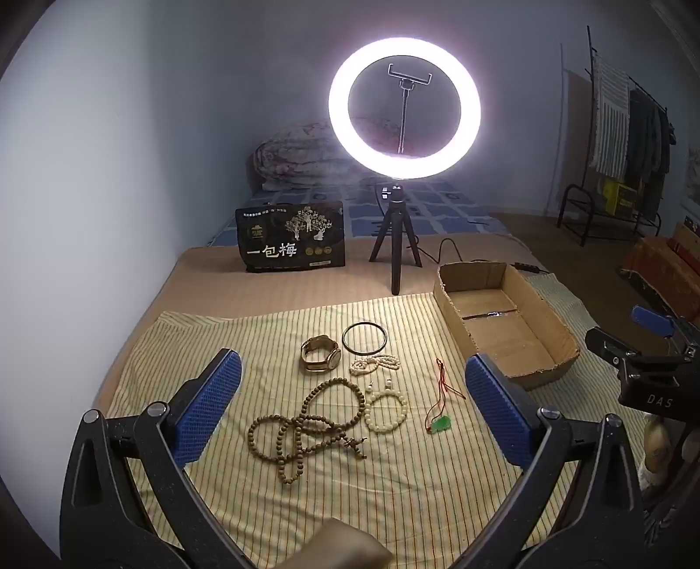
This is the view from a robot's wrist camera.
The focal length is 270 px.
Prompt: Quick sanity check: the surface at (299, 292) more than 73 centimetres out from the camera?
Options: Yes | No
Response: No

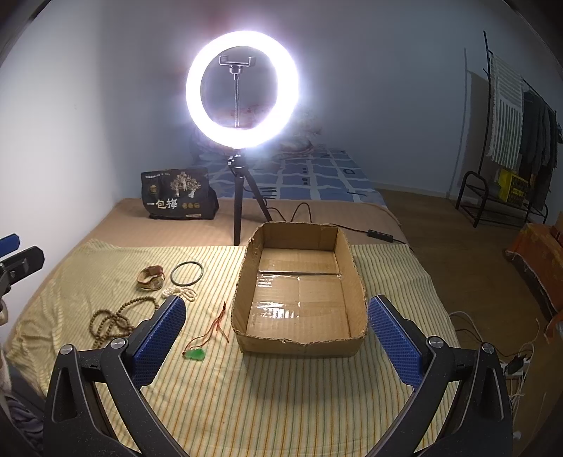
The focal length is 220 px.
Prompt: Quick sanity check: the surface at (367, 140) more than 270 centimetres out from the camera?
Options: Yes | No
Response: No

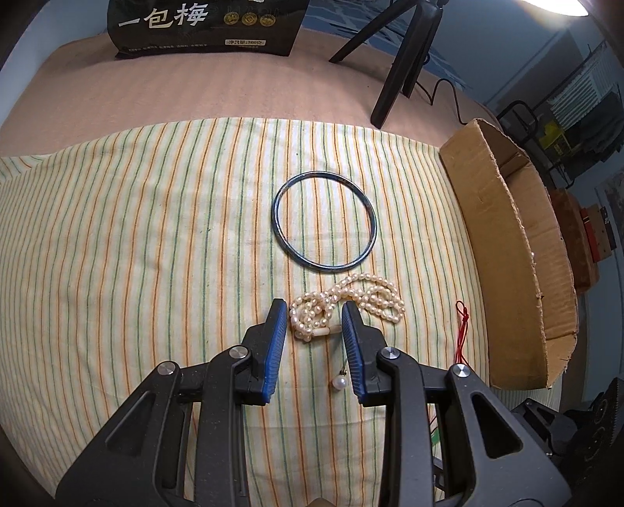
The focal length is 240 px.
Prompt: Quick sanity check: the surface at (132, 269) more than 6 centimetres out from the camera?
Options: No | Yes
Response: Yes

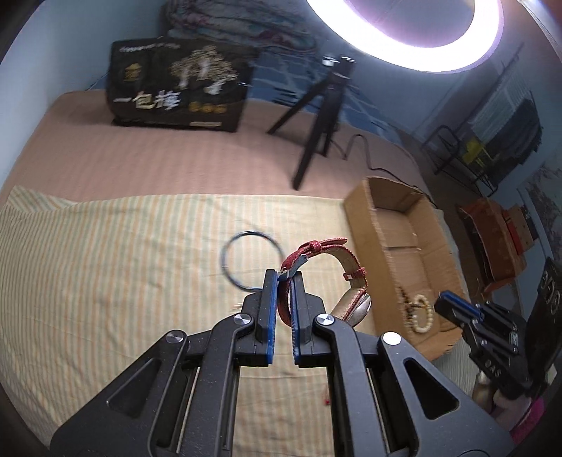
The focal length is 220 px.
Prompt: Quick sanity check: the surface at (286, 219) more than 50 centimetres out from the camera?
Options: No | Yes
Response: No

